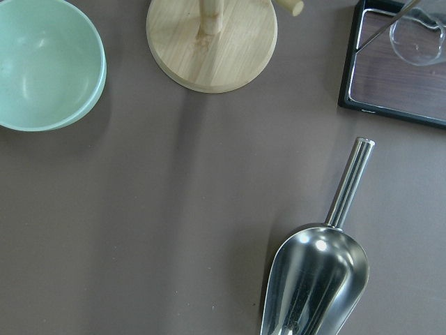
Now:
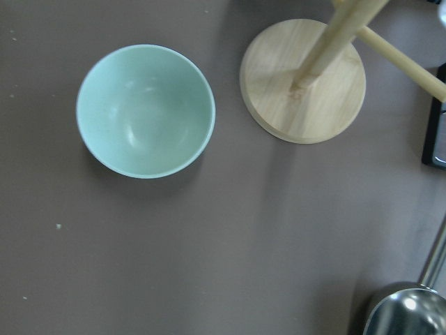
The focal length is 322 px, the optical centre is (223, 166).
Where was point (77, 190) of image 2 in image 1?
out of view
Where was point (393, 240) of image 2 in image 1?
[309, 185]
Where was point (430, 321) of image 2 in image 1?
[340, 260]
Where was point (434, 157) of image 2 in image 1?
[346, 97]
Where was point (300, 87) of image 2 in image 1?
[206, 34]
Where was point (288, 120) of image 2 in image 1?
[196, 68]
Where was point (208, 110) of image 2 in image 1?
[100, 59]
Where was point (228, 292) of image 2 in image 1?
[142, 245]
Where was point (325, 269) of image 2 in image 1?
[240, 217]
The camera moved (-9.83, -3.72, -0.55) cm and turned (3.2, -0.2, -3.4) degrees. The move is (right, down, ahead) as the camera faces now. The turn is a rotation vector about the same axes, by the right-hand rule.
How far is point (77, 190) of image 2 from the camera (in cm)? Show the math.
Same point in image 1: out of view, so can't triangulate
Estimated depth ≈ 36.0 cm
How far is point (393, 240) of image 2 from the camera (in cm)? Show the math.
Same point in image 1: (309, 185)
Lens distortion: small
With the camera's turn undone = (309, 185) rotated by (-3.2, 0.2, 3.4) degrees = (309, 208)
Parallax in x = 309 - 393 = -84 px
Pixels from centre = 309 - 223 = 86 px
Depth = (focal length * move right - pixels from centre * move ahead) / parallax = (322 * (-9.83) - 86 * (-0.55)) / (-84) = (-3165.26 - (-47.3)) / (-84) = -3117.96 / (-84) = 37.1 cm
